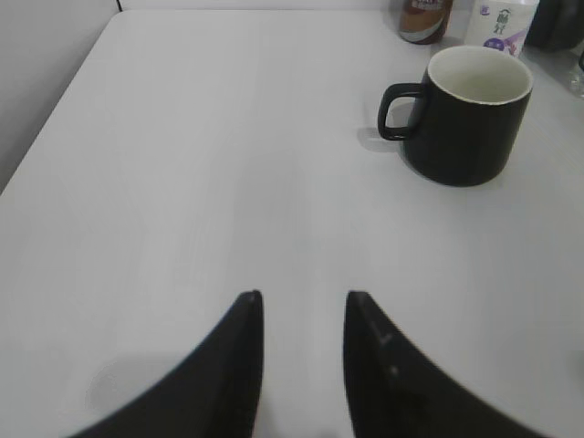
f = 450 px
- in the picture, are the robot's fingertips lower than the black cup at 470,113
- Yes.
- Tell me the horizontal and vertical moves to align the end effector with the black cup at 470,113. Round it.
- The lateral and vertical move bringing the gripper in line with the black cup at 470,113 is 0.13 m to the right and 0.01 m up.
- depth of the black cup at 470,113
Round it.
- The black cup at 470,113 is at a depth of 0.34 m.
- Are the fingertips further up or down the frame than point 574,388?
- The fingertips are further up in the frame.
